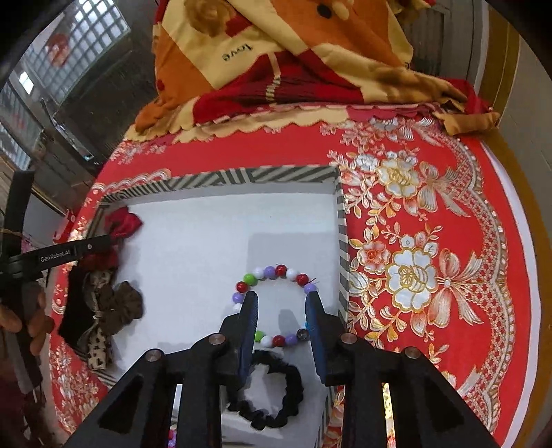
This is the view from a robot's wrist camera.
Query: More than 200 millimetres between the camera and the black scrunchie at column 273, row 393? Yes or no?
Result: No.
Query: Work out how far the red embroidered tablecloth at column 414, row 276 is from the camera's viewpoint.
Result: 149 millimetres.
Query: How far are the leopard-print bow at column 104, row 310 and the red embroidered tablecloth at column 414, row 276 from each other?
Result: 325 millimetres.
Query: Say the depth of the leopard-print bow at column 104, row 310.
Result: 180 millimetres.
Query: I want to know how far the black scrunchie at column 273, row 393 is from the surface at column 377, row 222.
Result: 169 millimetres.
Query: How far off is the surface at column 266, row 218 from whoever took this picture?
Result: 196 millimetres.
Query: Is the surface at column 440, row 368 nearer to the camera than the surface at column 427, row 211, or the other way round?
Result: The surface at column 440, row 368.
